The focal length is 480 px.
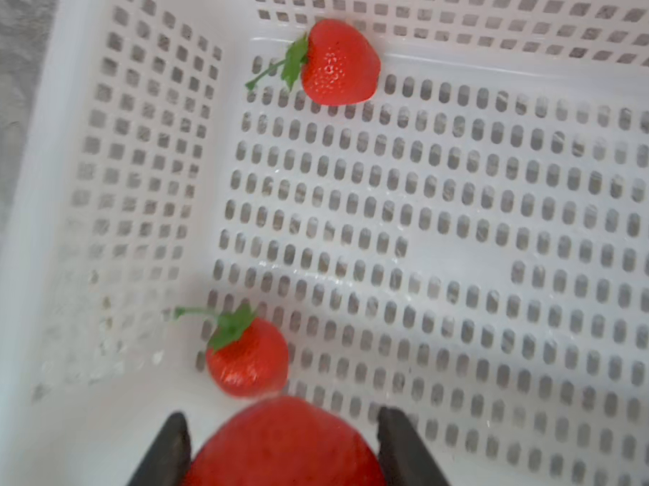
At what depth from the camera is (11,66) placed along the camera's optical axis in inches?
11.56

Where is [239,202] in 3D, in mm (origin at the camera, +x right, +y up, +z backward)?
(-50, 23, -273)

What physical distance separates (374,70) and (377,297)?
112 mm

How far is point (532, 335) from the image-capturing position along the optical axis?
0.844 ft

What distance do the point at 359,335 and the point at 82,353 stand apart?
0.136 m

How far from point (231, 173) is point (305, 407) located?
214 millimetres

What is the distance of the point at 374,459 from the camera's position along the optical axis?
77 mm

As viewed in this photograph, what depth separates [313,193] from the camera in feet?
0.881

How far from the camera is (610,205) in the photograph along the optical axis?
249 mm

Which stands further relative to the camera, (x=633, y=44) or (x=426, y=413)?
(x=426, y=413)

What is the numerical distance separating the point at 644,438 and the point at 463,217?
0.124 m

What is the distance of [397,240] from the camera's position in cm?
26.5

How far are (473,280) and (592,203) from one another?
69mm

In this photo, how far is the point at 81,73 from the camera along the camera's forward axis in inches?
6.46

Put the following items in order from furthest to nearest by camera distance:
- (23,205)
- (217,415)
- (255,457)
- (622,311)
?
1. (217,415)
2. (622,311)
3. (23,205)
4. (255,457)

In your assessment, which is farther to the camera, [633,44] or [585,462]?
[585,462]

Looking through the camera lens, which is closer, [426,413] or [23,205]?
[23,205]

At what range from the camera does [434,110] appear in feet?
0.846

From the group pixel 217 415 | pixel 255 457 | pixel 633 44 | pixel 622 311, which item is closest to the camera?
pixel 255 457

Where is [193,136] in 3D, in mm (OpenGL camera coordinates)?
(-70, 53, -244)

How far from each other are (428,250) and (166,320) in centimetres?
14.4

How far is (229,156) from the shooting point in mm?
274

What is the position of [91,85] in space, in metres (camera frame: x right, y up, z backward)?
(-0.088, 0.055, -0.169)
